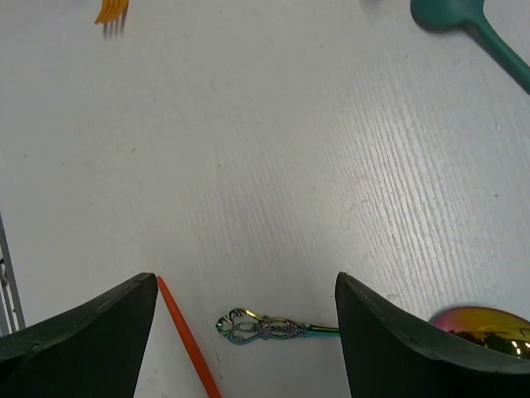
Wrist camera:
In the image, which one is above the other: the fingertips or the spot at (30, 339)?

The fingertips

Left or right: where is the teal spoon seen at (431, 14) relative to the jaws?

Right

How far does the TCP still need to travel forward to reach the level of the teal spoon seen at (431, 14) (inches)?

7.5 in

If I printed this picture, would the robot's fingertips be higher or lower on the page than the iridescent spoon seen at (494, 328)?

Higher

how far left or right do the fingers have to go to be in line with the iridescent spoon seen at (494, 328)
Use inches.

5.5 in right

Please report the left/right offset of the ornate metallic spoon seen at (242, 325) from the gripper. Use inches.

0.3 in left

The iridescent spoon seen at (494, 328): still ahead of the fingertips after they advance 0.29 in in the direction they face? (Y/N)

Y

